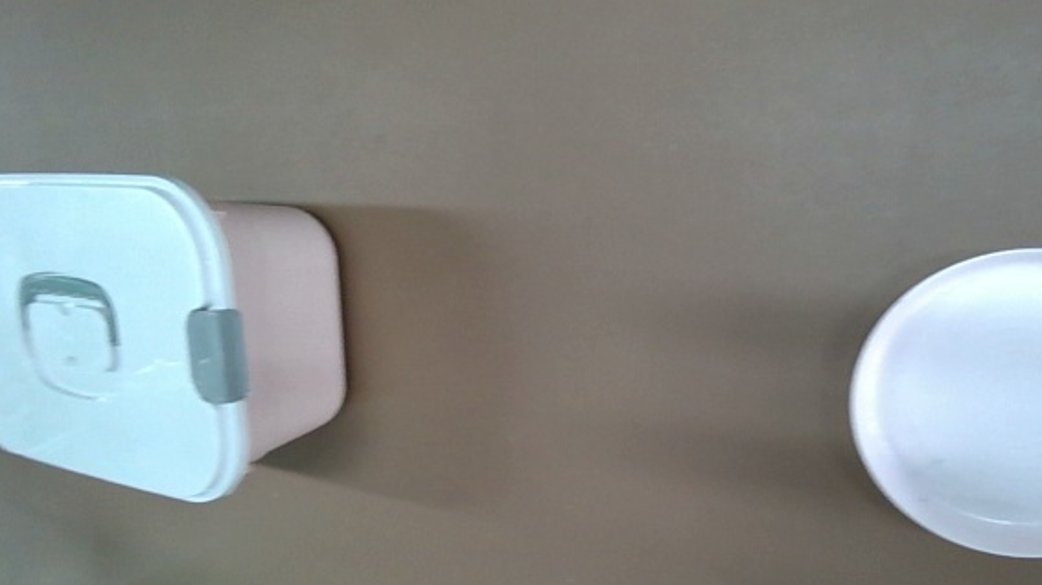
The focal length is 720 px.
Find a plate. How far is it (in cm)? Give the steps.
Pixel: (1017, 379)
Edge pixels: (1013, 251), (1013, 556)
Span in the image = 556 − 251 = 305 px
True span ≈ 18.3 cm
Depth = focal length × true span ÷ span in the image = 720 × 18.3 ÷ 305 = 43.2 cm
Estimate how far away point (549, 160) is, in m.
0.517
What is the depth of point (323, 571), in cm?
71.0
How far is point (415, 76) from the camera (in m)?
0.549
